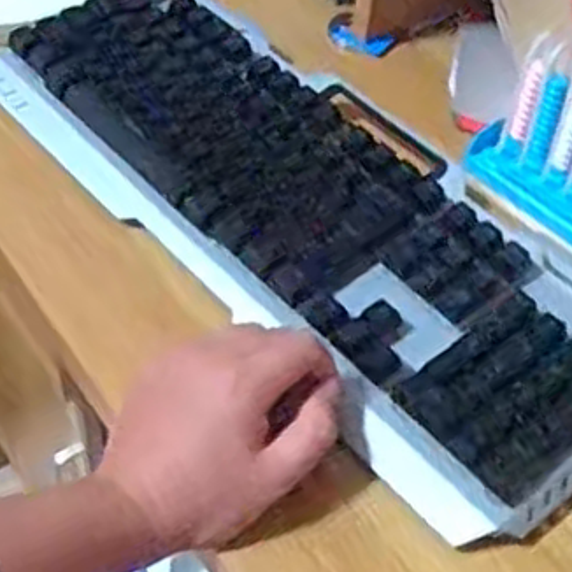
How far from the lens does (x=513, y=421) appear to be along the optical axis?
1.697 ft

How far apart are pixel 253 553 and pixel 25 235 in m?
0.538

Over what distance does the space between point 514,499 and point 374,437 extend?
70 millimetres

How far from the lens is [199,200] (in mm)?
603

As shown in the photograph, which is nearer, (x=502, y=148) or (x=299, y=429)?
(x=299, y=429)

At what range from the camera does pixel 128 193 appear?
609 mm

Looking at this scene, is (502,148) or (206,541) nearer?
(206,541)

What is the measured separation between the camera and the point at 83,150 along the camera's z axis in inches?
24.92

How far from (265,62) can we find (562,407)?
0.281 meters

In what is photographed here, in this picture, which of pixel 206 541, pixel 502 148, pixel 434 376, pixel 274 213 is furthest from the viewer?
pixel 502 148

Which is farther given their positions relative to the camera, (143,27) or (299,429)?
(143,27)

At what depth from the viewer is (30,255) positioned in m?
0.970

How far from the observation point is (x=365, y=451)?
1.693 ft

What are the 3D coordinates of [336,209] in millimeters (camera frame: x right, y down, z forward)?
(28, -42, 587)

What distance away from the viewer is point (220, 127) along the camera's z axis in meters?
0.628

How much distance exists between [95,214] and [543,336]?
0.538 metres

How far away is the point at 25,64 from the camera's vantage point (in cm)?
67.0

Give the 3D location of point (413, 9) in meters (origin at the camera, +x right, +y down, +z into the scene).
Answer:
(0.088, -0.192, 0.723)

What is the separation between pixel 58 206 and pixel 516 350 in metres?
0.535

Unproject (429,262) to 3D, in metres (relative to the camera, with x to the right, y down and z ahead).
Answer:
(0.076, -0.013, 0.565)

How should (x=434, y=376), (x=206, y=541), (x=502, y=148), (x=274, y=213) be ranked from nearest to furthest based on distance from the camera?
(x=206, y=541) < (x=434, y=376) < (x=274, y=213) < (x=502, y=148)

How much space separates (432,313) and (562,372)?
7.2 centimetres

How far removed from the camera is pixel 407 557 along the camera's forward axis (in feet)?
1.639
